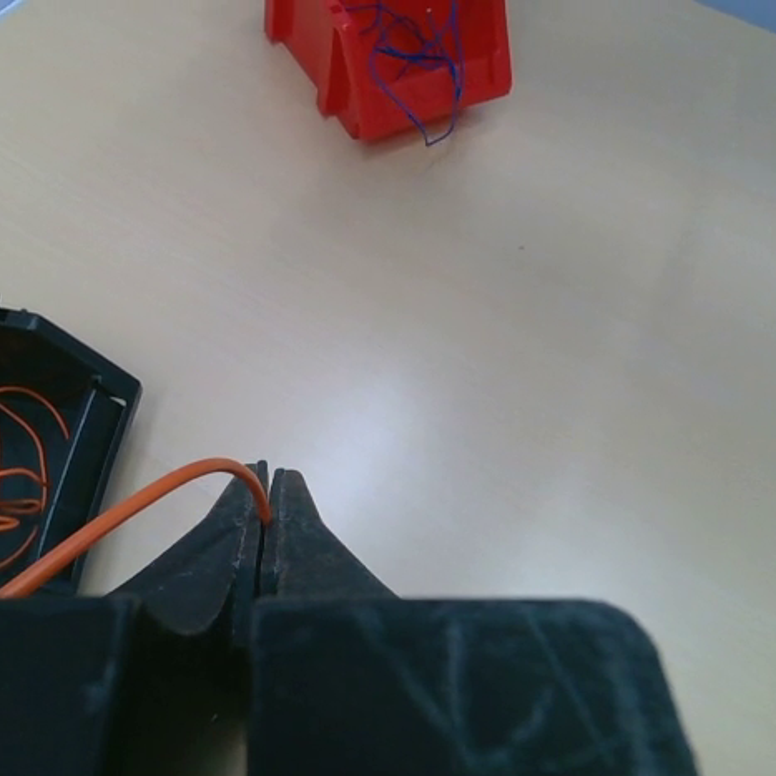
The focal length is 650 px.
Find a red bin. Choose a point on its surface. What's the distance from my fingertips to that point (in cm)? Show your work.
Where the fingertips would meet: pixel (271, 479), depth ~ 14.9 cm
Red bin: pixel (331, 34), depth ~ 40.5 cm
Ahead = object depth - fingertip depth = 40.5 - 14.9 = 25.6 cm
Right of the fingertips ~ 2.7 cm
Down from the fingertips ~ -25.1 cm
Straight-line distance = sqrt(ahead**2 + right**2 + down**2) = sqrt(25.6**2 + 2.7**2 + (-25.1)**2) = 36.0 cm
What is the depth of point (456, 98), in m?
0.435
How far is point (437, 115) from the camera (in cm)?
43.7
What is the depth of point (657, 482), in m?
0.353
